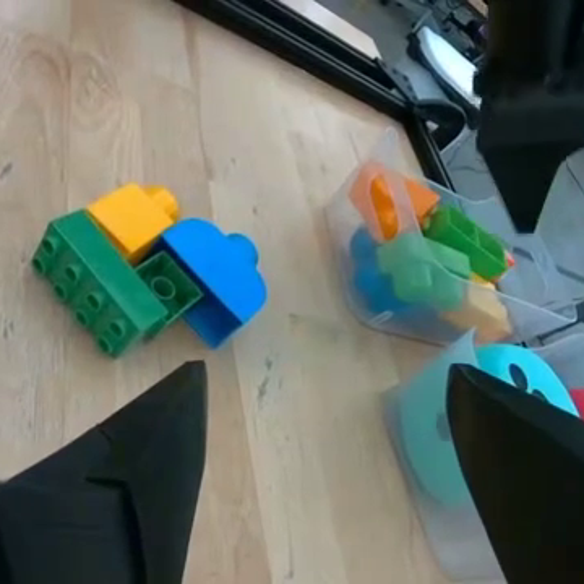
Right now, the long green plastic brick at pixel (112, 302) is 0.149m from the gripper tips.
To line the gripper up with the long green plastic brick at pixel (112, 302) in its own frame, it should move 0.086m left and 0.028m down.
